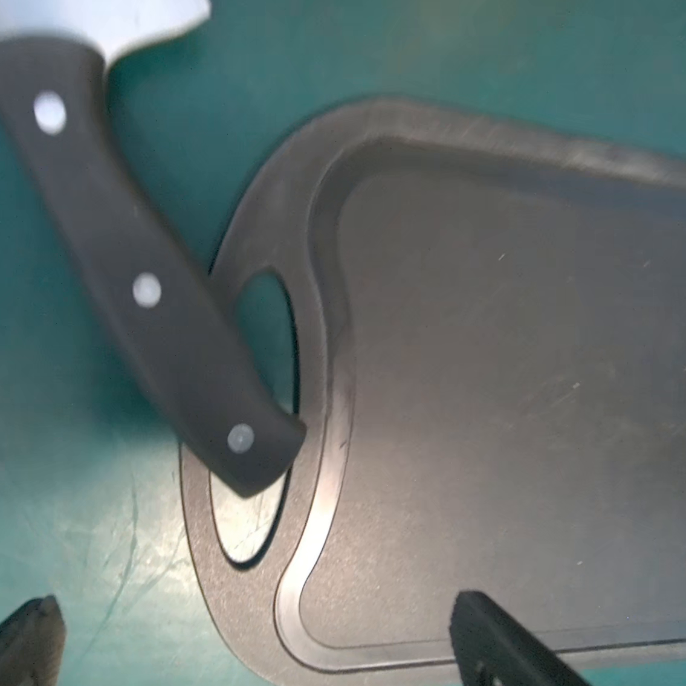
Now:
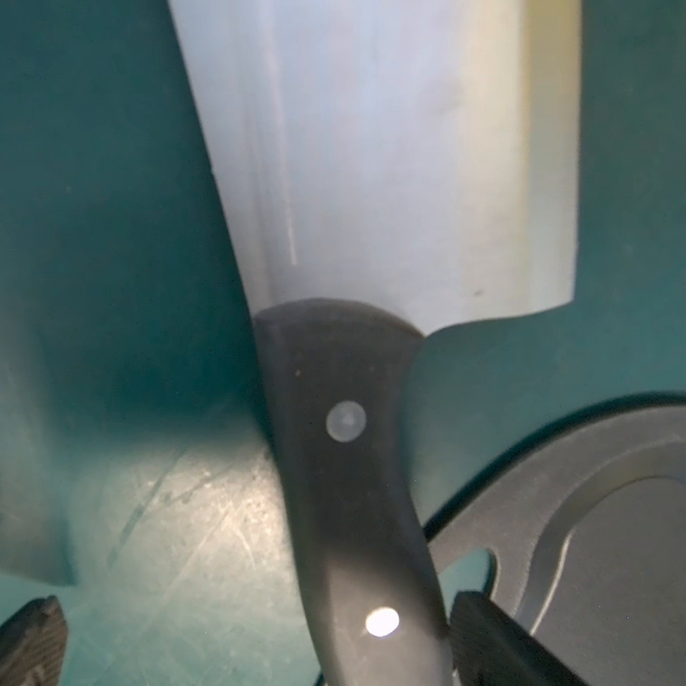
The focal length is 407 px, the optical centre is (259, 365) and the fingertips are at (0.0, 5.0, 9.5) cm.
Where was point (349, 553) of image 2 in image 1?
[89, 226]
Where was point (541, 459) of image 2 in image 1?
[272, 169]
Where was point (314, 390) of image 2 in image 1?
[18, 92]
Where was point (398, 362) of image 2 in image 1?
[76, 62]
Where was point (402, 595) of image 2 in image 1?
[159, 259]
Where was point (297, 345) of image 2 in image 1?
out of view
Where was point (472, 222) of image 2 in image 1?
out of view
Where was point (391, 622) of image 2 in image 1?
[155, 288]
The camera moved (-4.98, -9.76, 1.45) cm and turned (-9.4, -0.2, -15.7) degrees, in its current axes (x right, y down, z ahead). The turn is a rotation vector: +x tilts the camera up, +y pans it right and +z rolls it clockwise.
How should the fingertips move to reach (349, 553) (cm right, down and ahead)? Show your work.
Same point in image 1: (89, 226)
Lens distortion: small
Without the rotation = (89, 226) rotated by (9.4, 0.2, 15.7) degrees = (134, 102)
Parallax in y = 102 - 553 = -451 px
Pixels from centre = 102 - 365 = -263 px
Depth = (focal length * move down - pixels from centre * move ahead) / parallax = (407 * (-9.76) - (-263) * 1.45) / (-451) = (-3972.32 - (-381.35)) / (-451) = -3590.97 / (-451) = 8.0 cm
Right of the camera ≈ 1.8 cm
Down from the camera ≈ 3.4 cm
Offset = (right, down, depth) - fingertips = (1.8, 3.4, 8.0) - (0.0, 5.0, 9.5) = (1.8, -1.6, -1.5) cm
Between the fingers? no
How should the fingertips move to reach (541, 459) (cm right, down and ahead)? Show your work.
Same point in image 1: (272, 169)
Lens distortion: small
Without the rotation = (272, 169) rotated by (9.4, 0.2, 15.7) degrees = (342, 92)
Parallax in y = 92 - 459 = -367 px
Pixels from centre = 92 - 365 = -273 px
Depth = (focal length * move down - pixels from centre * move ahead) / parallax = (407 * (-9.76) - (-273) * 1.45) / (-367) = (-3972.32 - (-395.85)) / (-367) = -3576.47 / (-367) = 9.7 cm
Right of the camera ≈ 6.8 cm
Down from the camera ≈ 2.1 cm
Offset = (right, down, depth) - fingertips = (6.8, 2.1, 9.7) - (0.0, 5.0, 9.5) = (6.8, -2.9, 0.2) cm
Between the fingers? no
